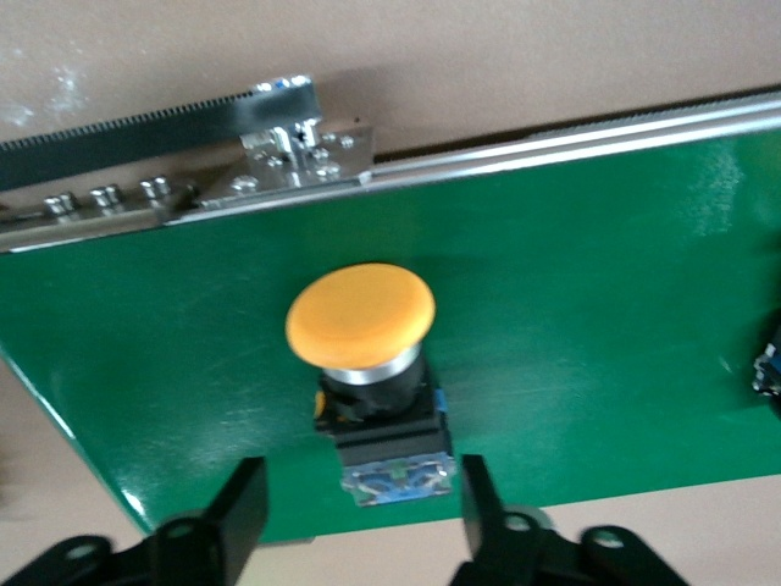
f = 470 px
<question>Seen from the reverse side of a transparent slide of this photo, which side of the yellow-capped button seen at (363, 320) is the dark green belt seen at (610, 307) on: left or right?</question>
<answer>left</answer>
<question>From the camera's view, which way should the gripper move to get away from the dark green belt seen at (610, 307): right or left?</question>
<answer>left</answer>
